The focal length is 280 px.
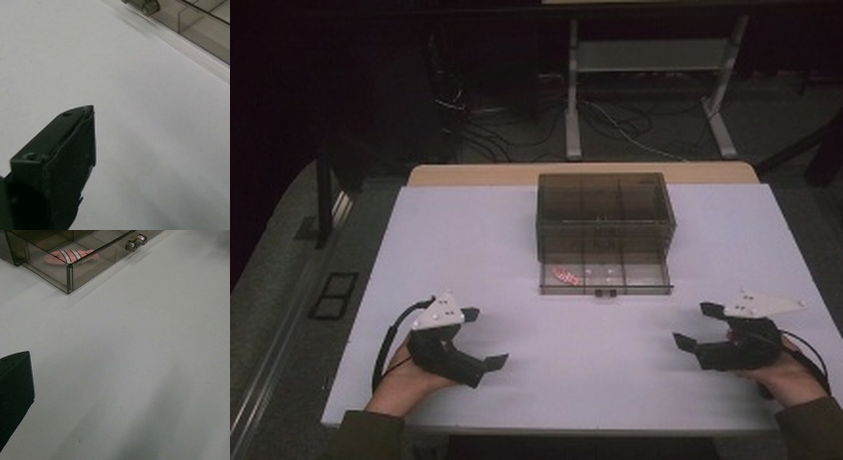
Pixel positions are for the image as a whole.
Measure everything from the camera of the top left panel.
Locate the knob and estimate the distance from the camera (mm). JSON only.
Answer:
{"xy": [139, 0], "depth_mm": 202}

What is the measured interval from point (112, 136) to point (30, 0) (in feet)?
0.537

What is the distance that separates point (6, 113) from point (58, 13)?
0.326 feet

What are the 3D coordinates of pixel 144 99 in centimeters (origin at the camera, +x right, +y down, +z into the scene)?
(1.8, -0.9, 16.8)

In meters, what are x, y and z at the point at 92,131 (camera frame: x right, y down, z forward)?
(-0.007, 0.005, 0.094)

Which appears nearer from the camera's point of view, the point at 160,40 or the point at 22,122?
the point at 22,122

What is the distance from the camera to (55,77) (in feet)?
0.630

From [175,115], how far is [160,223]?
2.35 inches

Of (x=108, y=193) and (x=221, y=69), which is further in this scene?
(x=221, y=69)

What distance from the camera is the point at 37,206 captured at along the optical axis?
0.231 ft

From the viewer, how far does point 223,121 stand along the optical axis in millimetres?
149

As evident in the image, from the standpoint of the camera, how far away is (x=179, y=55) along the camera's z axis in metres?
0.184

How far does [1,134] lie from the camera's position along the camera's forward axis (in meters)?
0.173

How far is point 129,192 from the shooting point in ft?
0.451

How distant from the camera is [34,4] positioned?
9.79 inches

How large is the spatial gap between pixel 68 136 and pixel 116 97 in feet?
0.317

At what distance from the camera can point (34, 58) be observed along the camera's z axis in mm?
207

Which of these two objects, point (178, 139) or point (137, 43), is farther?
point (137, 43)
